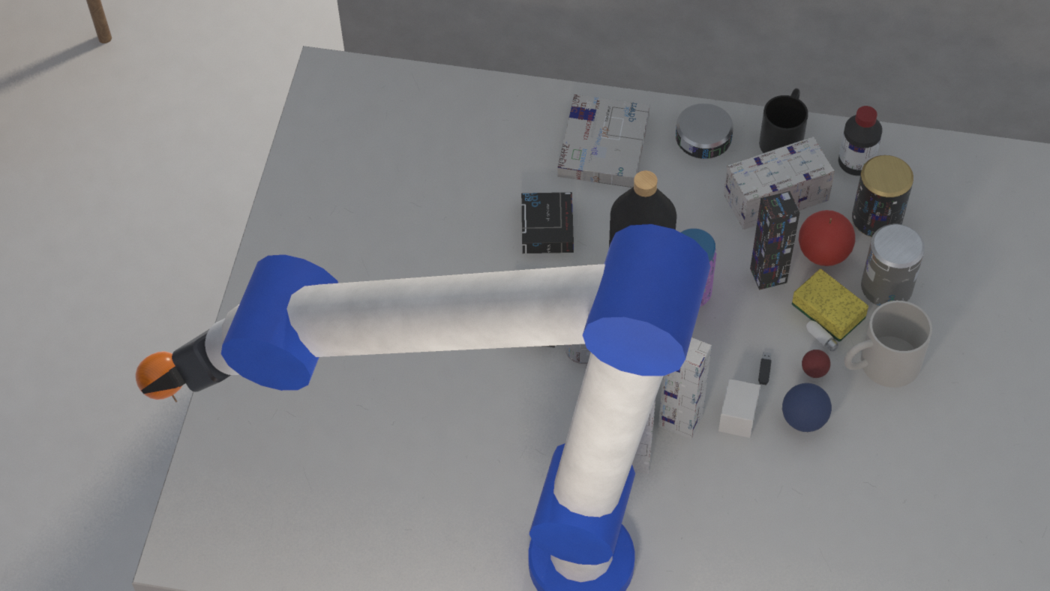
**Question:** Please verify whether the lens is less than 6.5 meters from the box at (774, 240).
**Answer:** Yes.

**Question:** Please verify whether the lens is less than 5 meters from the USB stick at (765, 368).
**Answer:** Yes.

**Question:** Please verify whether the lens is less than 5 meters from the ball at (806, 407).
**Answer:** Yes.

